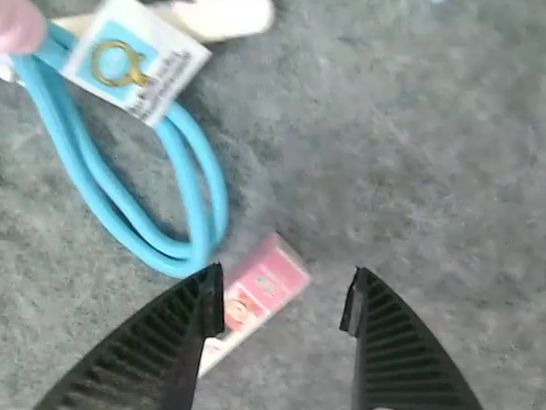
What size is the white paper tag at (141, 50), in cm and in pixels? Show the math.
Physical span ≈ 2.7 cm
Endpoints: (108, 100), (161, 20)
Span in pixels = √((161 - 108)² + (100 - 20)²) = 96 px
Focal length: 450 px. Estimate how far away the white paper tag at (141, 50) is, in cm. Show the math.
Depth = focal length · physical span / span in pixels = 450 · 2.7 / 96 = 12.7 cm
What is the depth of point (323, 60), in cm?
14.0
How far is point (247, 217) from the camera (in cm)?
15.2
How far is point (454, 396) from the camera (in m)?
0.084
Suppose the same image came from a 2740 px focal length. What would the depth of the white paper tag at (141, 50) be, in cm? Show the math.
Depth = focal length · physical span / span in pixels = 2740 · 2.7 / 96 = 77.1 cm
